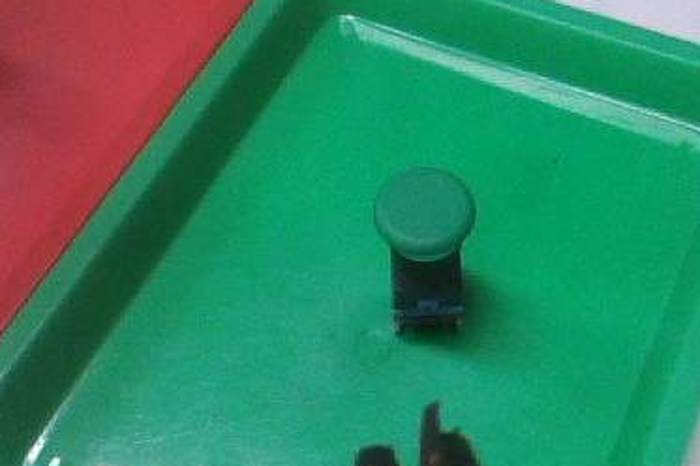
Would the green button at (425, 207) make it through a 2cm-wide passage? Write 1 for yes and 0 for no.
0
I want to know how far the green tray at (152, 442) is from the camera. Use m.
0.373m.
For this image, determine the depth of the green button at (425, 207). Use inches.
13.3in.
